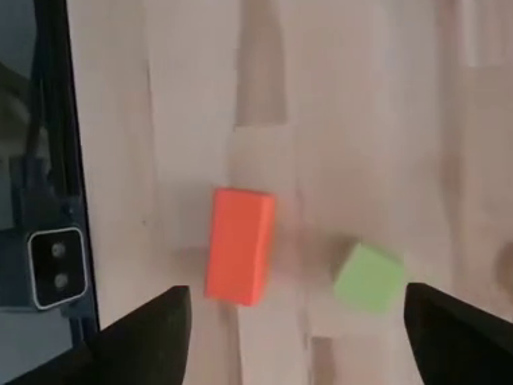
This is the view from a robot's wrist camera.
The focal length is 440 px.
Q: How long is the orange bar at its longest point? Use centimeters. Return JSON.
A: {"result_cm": 6.1}
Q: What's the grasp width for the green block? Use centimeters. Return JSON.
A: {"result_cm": 3.1}
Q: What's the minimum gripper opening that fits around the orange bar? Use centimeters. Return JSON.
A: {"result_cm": 3.2}
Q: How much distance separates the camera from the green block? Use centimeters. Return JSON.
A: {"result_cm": 22.3}
